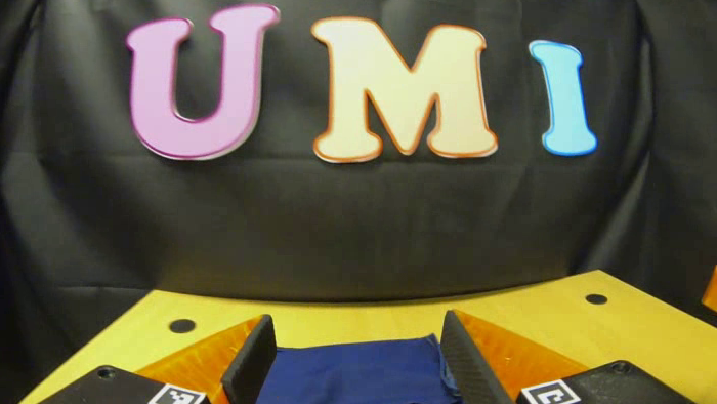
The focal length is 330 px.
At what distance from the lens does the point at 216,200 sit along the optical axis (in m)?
0.544

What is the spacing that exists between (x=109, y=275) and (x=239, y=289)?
331 mm

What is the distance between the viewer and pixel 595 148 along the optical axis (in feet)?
1.908

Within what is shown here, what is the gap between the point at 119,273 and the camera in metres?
0.583

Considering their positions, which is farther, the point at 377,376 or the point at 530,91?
the point at 530,91

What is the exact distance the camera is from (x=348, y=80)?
0.510m

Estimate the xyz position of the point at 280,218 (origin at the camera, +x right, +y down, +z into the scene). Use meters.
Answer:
(-0.137, 0.035, 0.562)

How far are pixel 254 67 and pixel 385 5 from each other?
0.276 metres

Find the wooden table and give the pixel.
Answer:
[625, 323]

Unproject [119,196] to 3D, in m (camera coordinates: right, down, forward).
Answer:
(-0.475, -0.003, 0.526)

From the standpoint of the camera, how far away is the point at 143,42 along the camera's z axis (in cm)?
44.8

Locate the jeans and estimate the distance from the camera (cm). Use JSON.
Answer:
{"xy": [359, 395], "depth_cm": 32.7}

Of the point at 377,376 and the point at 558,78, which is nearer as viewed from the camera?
the point at 377,376

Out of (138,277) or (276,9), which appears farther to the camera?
(138,277)

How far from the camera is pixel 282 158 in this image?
0.529 m

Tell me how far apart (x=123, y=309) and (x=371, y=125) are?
741 millimetres

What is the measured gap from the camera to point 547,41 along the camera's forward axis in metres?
0.531

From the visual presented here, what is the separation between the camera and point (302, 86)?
506mm

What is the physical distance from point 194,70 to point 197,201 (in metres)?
0.267
